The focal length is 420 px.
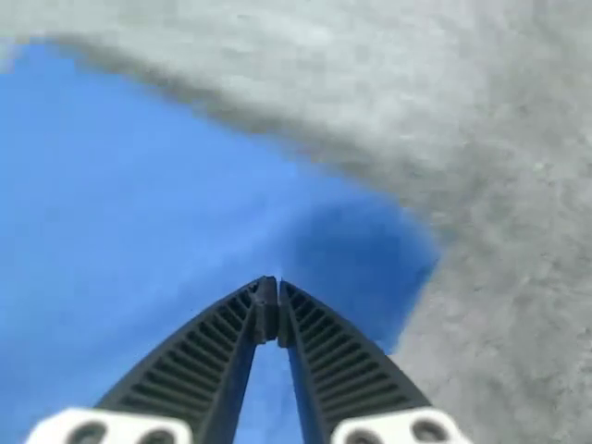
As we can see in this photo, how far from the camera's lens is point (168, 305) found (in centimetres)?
16.9

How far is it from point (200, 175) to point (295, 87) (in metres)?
0.050

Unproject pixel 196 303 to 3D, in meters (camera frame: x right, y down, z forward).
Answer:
(-0.044, 0.033, 0.169)

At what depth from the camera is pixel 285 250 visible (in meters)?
0.167

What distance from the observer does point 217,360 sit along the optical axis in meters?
0.095

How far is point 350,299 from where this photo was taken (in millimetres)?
170

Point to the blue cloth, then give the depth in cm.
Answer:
(139, 213), 16.4 cm

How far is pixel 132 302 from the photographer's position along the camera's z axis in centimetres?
16.8

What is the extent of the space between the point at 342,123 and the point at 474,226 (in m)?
0.067

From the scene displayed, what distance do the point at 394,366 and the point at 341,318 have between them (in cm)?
2.2

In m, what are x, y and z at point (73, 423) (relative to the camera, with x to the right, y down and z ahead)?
(-0.039, 0.034, 0.070)

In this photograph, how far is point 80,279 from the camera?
16.6 cm

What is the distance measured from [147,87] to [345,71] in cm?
7.6

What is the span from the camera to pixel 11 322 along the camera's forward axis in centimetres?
16.7

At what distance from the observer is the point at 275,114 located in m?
0.161
